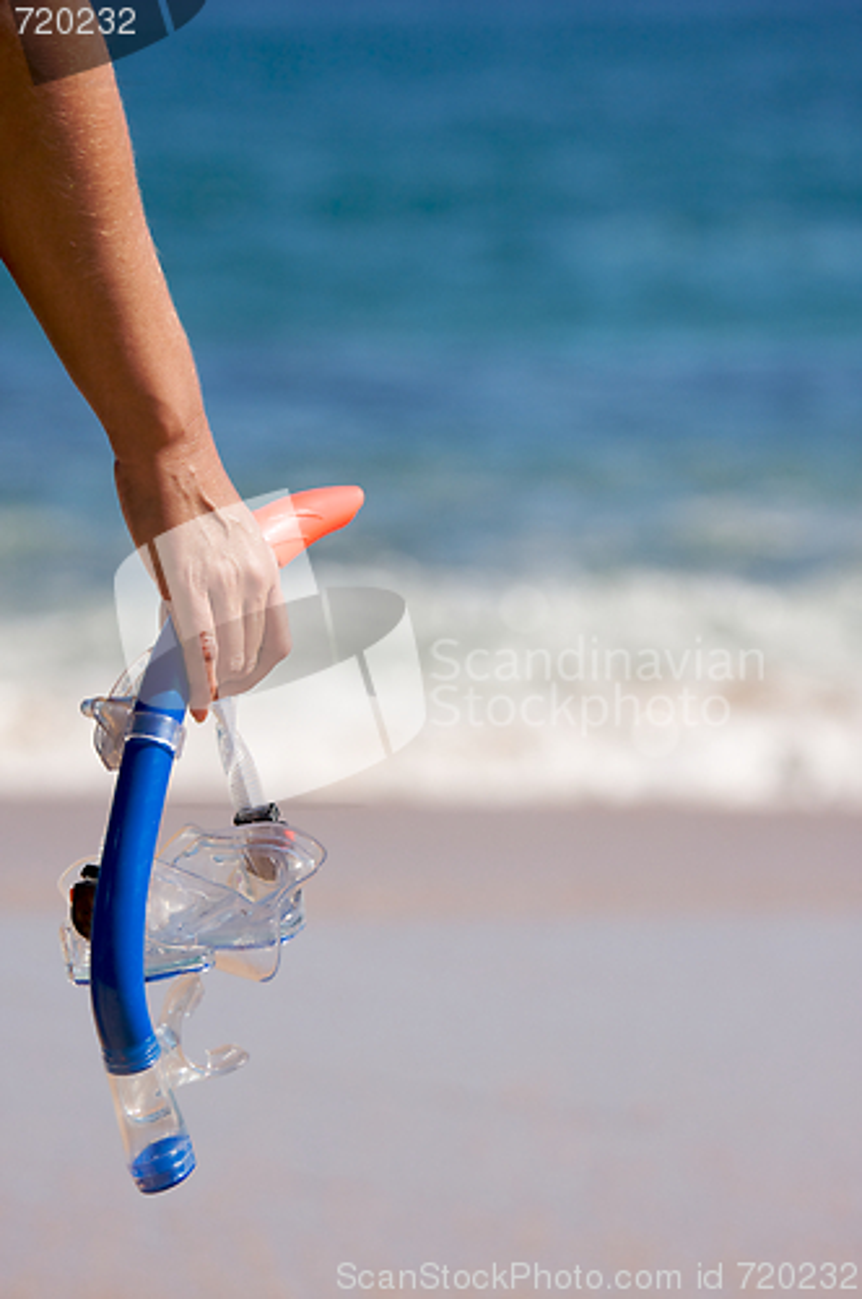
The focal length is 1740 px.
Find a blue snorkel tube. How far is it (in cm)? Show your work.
Pixel: (133, 882)
Endpoints: (138, 1188), (273, 502)
Apparent span = √((273 − 138)² + (1188 − 502)²) = 699 px
Physical span ≈ 38.5 cm
Distance = focal length × physical span / apparent span = 1740 × 38.5 / 699 = 95.8 cm
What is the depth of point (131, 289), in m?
0.961
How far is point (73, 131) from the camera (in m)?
0.935
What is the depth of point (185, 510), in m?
1.012
